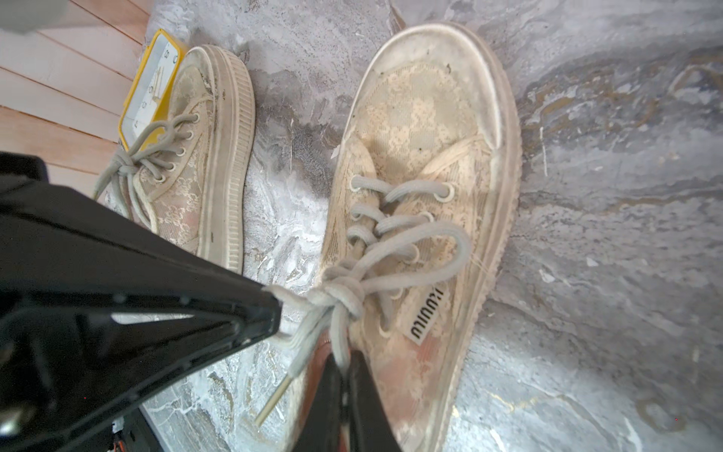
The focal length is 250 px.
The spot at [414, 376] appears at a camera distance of 10 cm.
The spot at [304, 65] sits 24 cm from the camera.
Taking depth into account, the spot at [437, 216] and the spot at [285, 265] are 15 cm apart.
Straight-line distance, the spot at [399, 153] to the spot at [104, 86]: 59 cm.
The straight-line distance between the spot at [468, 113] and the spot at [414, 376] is 11 cm.
